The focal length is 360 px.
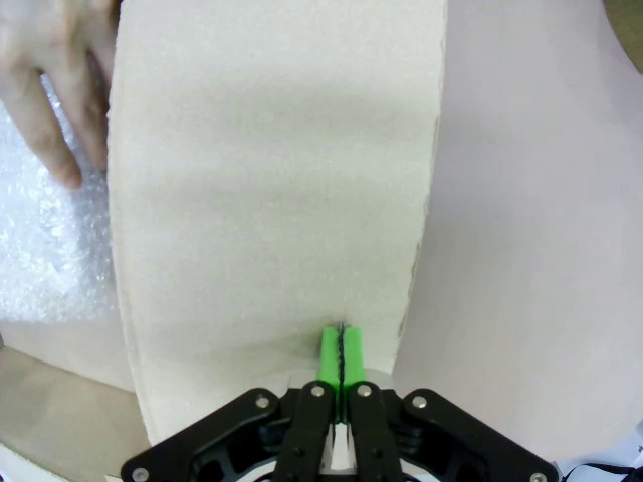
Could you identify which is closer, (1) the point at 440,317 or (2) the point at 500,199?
(2) the point at 500,199

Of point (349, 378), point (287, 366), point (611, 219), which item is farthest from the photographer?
point (611, 219)

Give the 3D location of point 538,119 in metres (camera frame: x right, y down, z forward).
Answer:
(0.135, -0.081, 0.185)

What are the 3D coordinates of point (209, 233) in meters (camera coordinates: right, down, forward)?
(-0.038, -0.005, 0.116)

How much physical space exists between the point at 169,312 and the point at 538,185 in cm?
21.8

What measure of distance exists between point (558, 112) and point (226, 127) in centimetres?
20.2

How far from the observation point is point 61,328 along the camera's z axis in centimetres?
24.3

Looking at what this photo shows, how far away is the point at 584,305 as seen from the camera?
0.727ft

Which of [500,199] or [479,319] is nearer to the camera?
[500,199]

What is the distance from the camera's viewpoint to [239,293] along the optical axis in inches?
4.92

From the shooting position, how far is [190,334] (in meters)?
0.128

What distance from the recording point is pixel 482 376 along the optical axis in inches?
9.51

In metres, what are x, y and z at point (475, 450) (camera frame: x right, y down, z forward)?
(0.039, 0.051, 0.075)

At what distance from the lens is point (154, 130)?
0.103m

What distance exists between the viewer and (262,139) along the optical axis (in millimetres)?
109

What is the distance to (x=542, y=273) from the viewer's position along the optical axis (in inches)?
8.47

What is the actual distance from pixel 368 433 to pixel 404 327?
155 millimetres

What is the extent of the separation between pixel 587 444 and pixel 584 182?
294 millimetres

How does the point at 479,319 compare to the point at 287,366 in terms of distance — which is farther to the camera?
the point at 479,319

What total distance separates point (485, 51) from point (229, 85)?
0.160 metres

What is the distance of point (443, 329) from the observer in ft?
0.754

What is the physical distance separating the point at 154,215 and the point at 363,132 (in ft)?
0.245

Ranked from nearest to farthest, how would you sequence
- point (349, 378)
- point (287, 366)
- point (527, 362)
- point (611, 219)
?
point (349, 378)
point (287, 366)
point (611, 219)
point (527, 362)
